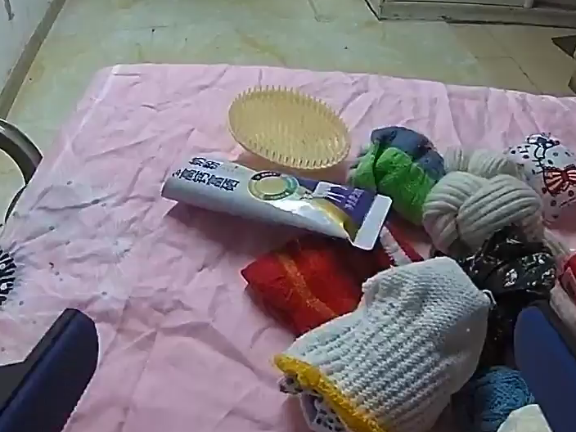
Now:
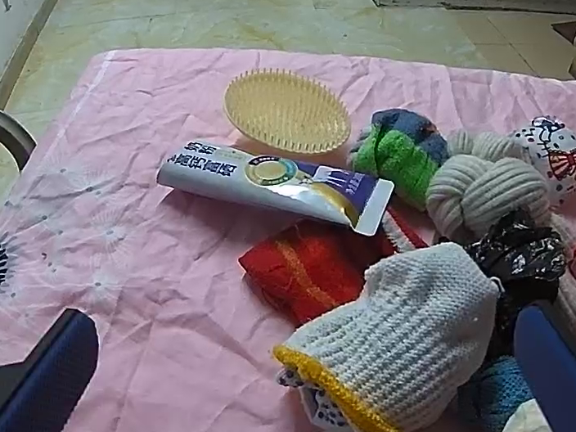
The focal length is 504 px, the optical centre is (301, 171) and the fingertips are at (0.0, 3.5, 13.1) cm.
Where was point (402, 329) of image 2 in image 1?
[397, 339]
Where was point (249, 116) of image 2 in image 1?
[252, 132]
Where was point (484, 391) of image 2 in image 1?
[477, 399]
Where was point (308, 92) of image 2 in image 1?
[309, 108]
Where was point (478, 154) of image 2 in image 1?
[473, 170]
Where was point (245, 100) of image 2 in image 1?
[247, 116]
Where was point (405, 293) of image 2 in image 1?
[401, 305]
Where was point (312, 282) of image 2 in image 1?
[311, 294]
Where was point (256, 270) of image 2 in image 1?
[258, 282]
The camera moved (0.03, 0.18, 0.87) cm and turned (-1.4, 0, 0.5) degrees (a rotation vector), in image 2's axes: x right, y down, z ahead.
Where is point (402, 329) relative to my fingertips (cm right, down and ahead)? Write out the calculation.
Same point in image 1: (397, 339)
Lens distortion: small
With the camera's turn undone = (397, 339) rotated by (1.4, 0, -0.5) degrees = (398, 325)
Shift in x = 398 − 402 = -4 px, too small to triangulate
Estimated depth ≈ 16.6 cm
Right of the camera ≈ 3.5 cm
Down from the camera ≈ 5.5 cm
Offset = (right, down, depth) − fingertips = (3.5, 5.5, 16.6) − (0.0, 3.5, 13.1) = (3.5, 2.0, 3.5) cm
Between the fingers? no
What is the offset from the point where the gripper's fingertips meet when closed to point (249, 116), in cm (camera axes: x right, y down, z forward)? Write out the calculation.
Same point in image 1: (252, 132)
Lens distortion: small
With the camera's turn undone = (252, 132) rotated by (1.4, 0, -0.5) degrees = (251, 120)
Shift in y = 120 − 116 = 4 px, too small to triangulate
Estimated depth ≈ 29.0 cm
Right of the camera = (x − centre x) × depth / focal length = (249 − 301) × 29.0 / 504 = -3.0 cm
Down from the camera = (y − centre y) × depth / focal length = (116 − 171) × 29.0 / 504 = -3.2 cm
Offset = (right, down, depth) − fingertips = (-3.0, -3.2, 29.0) − (0.0, 3.5, 13.1) = (-3.0, -6.7, 15.9) cm
Between the fingers? no
